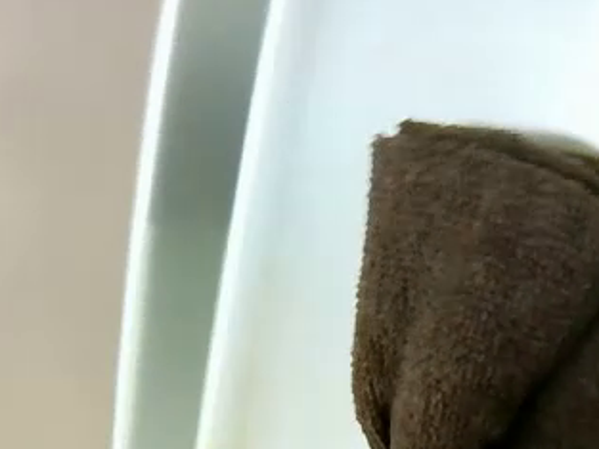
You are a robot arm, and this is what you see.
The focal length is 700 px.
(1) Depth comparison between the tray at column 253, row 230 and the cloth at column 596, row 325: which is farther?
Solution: I'd go with the tray.
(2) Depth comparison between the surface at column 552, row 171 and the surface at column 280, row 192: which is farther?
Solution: I'd go with the surface at column 280, row 192.
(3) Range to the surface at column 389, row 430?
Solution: 13.0 centimeters or so.
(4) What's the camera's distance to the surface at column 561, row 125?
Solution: It's about 13.6 centimeters away.
